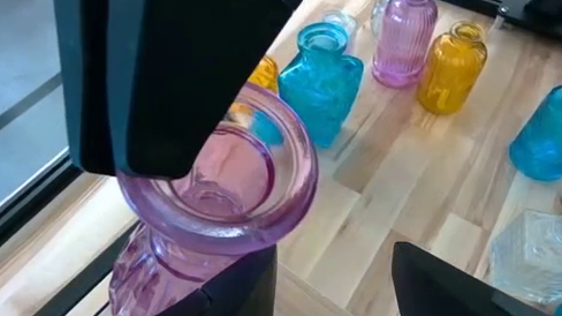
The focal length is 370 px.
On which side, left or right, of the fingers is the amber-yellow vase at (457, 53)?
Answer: right
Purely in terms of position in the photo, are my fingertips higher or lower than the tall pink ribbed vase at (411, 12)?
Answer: lower
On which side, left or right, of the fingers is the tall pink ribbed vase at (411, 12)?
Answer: right
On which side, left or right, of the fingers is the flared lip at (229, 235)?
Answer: left
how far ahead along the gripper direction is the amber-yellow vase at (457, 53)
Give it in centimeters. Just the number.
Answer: 33.5
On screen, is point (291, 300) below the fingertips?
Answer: yes
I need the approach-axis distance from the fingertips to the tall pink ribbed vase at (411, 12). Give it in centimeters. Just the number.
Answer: 35.8
